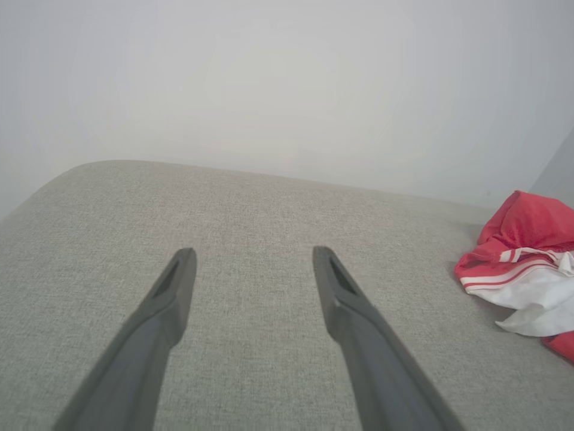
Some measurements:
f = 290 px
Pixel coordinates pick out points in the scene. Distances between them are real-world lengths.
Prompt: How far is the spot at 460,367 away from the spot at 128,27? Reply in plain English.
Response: Around 66.4 centimeters.

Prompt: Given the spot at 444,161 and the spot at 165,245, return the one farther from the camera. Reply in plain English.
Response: The spot at 444,161 is farther.

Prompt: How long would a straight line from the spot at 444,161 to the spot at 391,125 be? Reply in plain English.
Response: My estimate is 16.4 centimeters.

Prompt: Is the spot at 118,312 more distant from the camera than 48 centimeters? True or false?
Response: False

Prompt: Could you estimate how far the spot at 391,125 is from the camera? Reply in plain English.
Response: Looks like 64.0 centimeters.

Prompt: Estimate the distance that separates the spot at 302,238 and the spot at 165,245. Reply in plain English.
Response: About 14.7 centimeters.

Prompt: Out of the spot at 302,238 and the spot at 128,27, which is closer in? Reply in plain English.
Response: The nearer one is the spot at 302,238.

